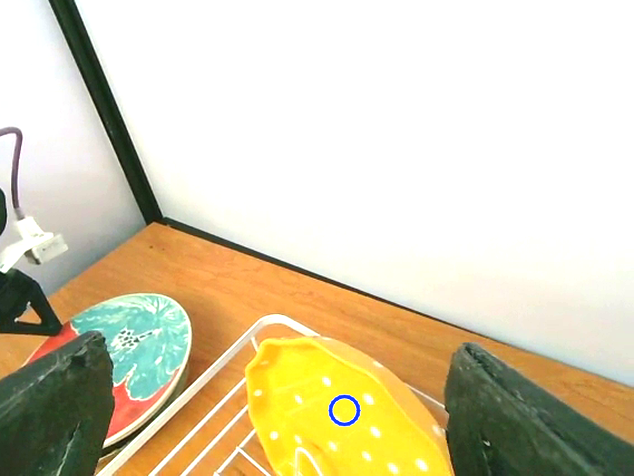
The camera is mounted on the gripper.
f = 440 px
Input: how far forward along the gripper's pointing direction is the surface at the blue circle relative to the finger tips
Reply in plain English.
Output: The axial distance from the jaws to the surface at the blue circle is 0.135m.
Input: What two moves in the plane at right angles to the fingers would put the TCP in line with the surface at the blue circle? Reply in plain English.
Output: The planar move that aligns the end effector with the surface at the blue circle is 0.044m right and 0.196m down.
